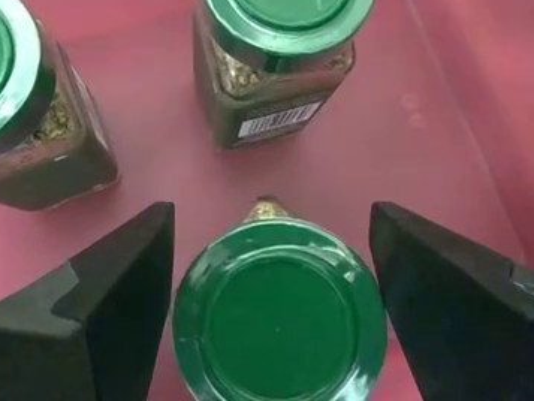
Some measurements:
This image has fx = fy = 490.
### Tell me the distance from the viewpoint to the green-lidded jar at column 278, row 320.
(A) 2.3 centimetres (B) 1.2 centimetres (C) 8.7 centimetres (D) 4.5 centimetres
C

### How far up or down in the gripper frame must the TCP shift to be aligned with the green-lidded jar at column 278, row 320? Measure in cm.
Down 0.6 centimetres

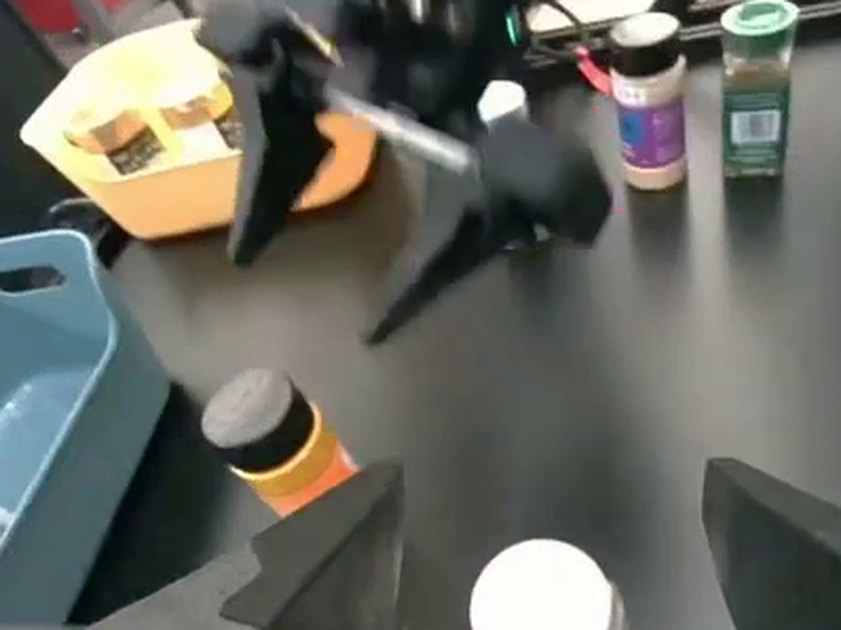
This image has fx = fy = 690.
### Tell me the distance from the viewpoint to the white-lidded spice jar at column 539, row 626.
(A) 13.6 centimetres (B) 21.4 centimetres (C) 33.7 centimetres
B

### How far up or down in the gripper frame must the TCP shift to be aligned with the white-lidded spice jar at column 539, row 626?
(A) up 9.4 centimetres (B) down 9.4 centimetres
B

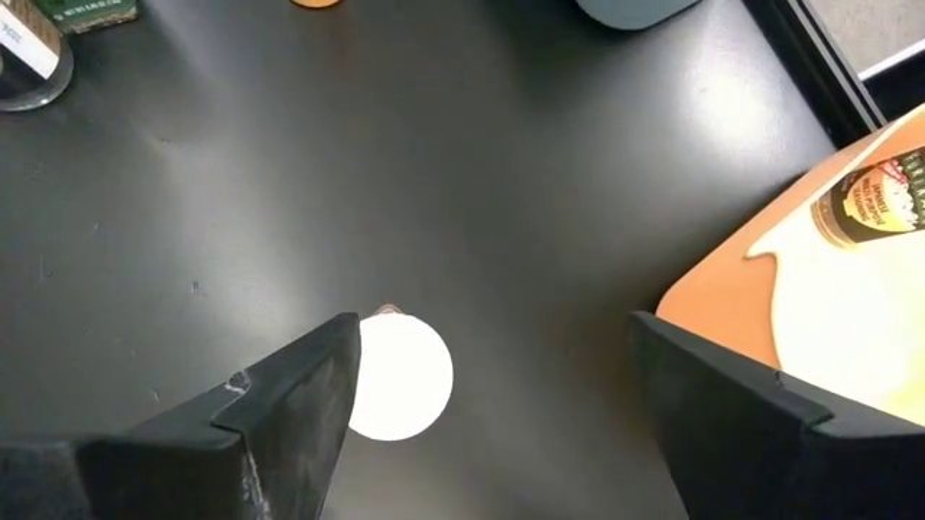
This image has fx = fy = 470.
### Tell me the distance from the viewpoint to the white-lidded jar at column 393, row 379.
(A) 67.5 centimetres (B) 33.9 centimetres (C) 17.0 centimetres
C

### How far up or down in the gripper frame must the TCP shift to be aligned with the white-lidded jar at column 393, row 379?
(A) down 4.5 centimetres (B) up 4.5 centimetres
A

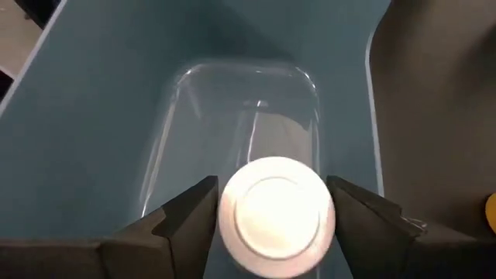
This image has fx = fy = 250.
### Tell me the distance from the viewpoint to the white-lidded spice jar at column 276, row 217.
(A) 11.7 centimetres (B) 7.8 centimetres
B

